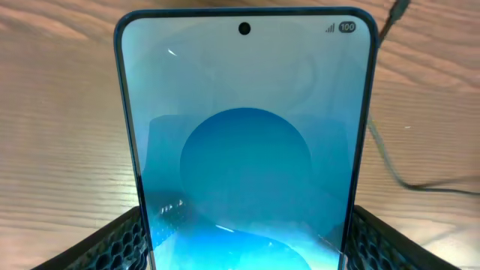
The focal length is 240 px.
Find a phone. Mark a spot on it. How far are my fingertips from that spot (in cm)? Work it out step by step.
Where the fingertips would meet: pixel (239, 221), depth ≈ 9.5 cm
Phone: pixel (245, 79), depth ≈ 7.5 cm
Forward = object depth - fingertip depth = 7.5 - 9.5 = -2.0 cm
Right of the fingertips ≈ 0.2 cm
Down from the fingertips ≈ -5.1 cm
Total distance = sqrt(forward^2 + right^2 + down^2) = sqrt((-2.0)^2 + 0.2^2 + (-5.1)^2) = 5.5 cm
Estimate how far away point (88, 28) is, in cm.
20.8
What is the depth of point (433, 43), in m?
0.276
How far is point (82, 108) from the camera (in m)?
0.218
